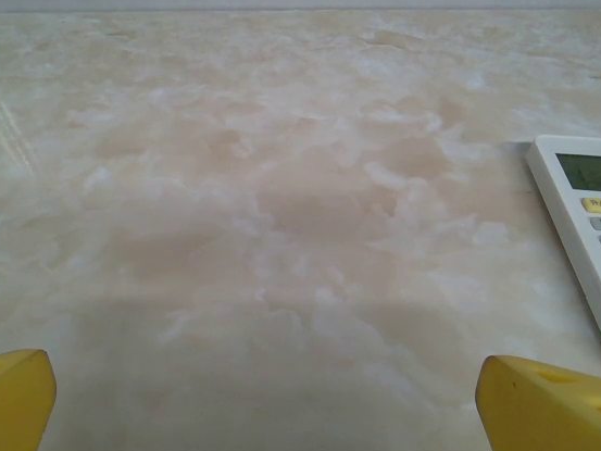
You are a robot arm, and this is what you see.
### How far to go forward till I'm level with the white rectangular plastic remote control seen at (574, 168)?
Roughly 13.5cm.

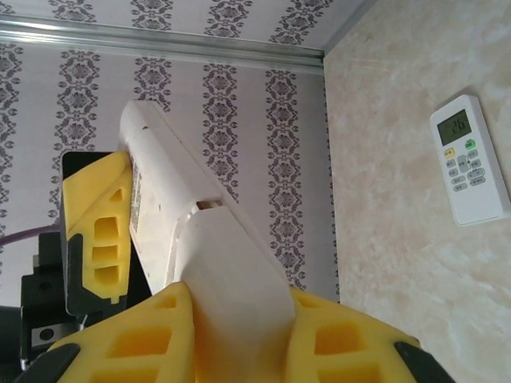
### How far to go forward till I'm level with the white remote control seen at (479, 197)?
Roughly 22.4cm.

